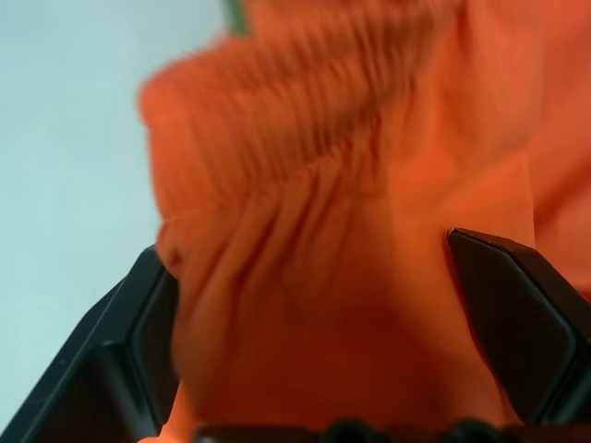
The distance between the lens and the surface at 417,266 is 9 centimetres.
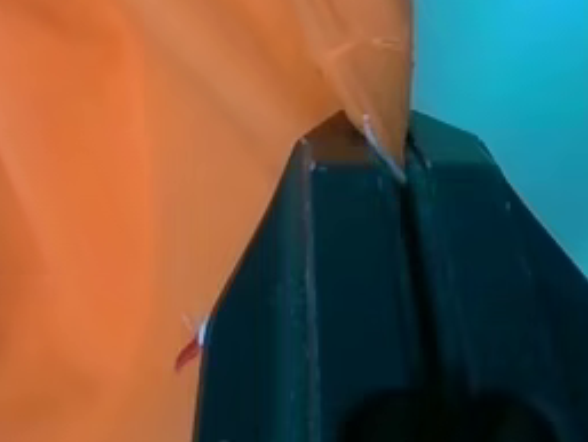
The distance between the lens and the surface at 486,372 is 6 centimetres.
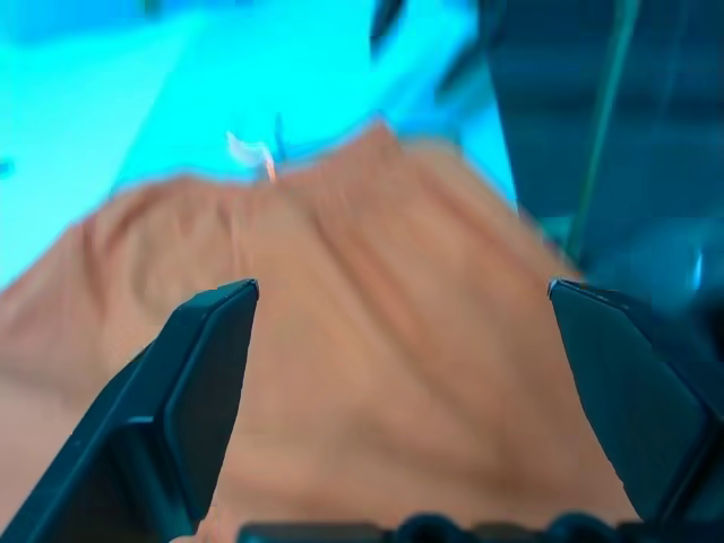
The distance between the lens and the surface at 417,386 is 24 centimetres.
